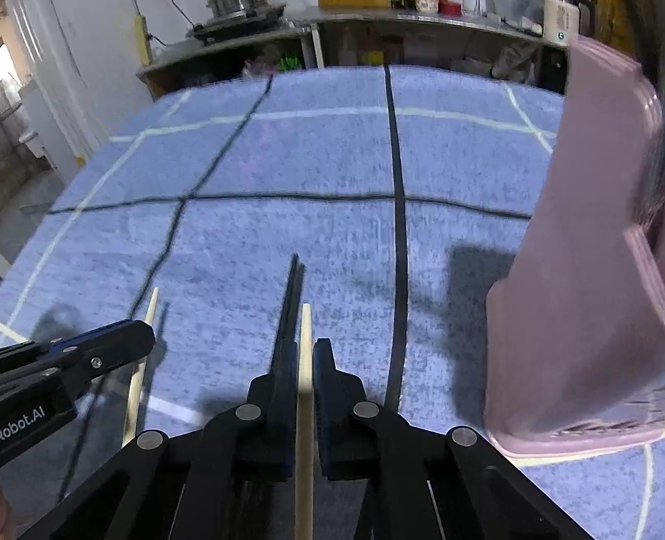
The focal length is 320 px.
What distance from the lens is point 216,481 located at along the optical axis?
5.3 cm

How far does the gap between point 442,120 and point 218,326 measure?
0.914 feet

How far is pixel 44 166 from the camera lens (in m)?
2.02

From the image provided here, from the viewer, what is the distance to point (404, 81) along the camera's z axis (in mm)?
342

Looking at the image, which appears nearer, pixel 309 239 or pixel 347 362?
pixel 347 362

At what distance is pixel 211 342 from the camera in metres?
0.16

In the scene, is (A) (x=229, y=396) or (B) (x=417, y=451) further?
(A) (x=229, y=396)

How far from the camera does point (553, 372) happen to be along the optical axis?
7.8 centimetres

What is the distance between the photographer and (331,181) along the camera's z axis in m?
0.23

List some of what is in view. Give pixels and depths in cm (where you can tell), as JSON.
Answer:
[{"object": "counter", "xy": [355, 13], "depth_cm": 83.0}, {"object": "pink utensil holder", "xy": [587, 286]}, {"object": "black chopsticks", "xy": [295, 286], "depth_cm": 17.6}]

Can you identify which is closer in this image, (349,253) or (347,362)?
(347,362)

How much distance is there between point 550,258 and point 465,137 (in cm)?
20.9

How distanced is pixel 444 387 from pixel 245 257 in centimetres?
13.7

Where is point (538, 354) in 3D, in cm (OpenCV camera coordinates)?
(7.4, 3.0, 9.2)

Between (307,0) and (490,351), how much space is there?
155.6 cm

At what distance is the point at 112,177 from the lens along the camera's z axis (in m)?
0.29

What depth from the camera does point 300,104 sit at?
331 mm

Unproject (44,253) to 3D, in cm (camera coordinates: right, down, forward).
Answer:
(-29.1, -1.8, 22.2)
